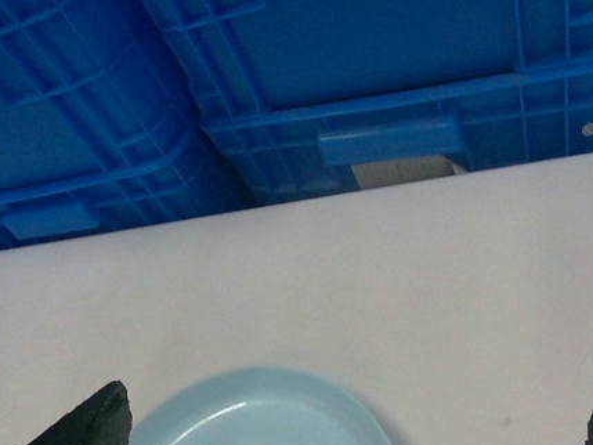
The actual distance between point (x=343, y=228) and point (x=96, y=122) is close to 7.9 in.
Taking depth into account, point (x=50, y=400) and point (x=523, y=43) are 15.6 in apart.
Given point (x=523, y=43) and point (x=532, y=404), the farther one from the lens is point (x=523, y=43).
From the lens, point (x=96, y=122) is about 16.7 in away.
